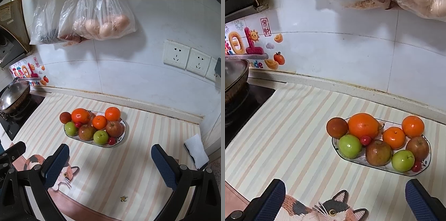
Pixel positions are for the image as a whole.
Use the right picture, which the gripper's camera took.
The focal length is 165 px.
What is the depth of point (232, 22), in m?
0.482
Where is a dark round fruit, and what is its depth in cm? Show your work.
Pixel: (337, 127)
Edge pixels: (330, 118), (343, 135)
Apparent size = √((343 − 330)² + (135 − 118)²) = 21 px
Physical size ≈ 5.2 cm
Depth = focal length × physical size / apparent size = 165 × 5.2 / 21 = 40.9 cm
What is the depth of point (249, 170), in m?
0.409
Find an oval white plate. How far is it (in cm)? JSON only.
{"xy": [427, 163], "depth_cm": 37.9}
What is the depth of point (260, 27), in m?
0.474
